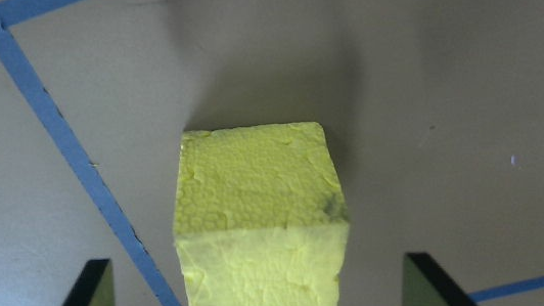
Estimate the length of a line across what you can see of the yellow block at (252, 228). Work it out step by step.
Real span ~ 5.6 cm
Edge pixels: (174, 228), (348, 228)
Apparent span = 348 - 174 = 174 px
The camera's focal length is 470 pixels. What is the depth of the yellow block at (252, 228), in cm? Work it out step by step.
Distance = focal length * real span / apparent span = 470 * 5.6 / 174 = 15.1 cm
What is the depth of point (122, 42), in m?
0.181
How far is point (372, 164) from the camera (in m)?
0.213
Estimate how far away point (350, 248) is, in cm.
24.2
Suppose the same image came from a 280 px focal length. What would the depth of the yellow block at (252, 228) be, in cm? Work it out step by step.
Distance = focal length * real span / apparent span = 280 * 5.6 / 174 = 9.0 cm
